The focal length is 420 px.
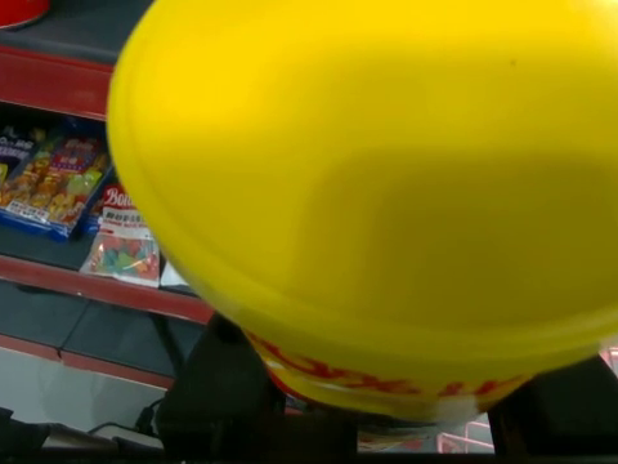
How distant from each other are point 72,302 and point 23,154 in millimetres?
431

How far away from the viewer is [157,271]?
0.678 metres

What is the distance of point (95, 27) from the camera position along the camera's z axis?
0.326 meters

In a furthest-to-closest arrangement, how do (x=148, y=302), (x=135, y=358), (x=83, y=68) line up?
(x=135, y=358) > (x=148, y=302) > (x=83, y=68)

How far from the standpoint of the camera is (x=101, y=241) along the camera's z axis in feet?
2.296

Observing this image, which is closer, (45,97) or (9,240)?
(45,97)

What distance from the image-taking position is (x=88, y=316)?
107.3 centimetres

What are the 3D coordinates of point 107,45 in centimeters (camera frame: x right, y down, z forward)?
(-14.2, -13.2, 31.3)

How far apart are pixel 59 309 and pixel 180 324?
0.303m

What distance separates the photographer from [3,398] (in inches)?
41.72

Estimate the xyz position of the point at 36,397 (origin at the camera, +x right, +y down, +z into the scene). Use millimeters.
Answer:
(-636, 389, 1050)

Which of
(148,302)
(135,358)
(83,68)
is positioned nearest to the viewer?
(83,68)

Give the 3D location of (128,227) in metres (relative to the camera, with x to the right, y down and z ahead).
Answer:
(-0.285, -0.007, 0.697)

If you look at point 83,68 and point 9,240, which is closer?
point 83,68

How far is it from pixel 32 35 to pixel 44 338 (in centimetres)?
93.6

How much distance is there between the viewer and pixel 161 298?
2.225ft

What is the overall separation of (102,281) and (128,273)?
0.143ft

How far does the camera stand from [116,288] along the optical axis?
68.6cm

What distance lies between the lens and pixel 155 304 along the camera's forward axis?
689 millimetres

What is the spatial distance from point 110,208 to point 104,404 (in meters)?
0.564

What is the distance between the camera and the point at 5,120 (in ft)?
2.823

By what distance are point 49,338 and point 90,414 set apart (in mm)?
205
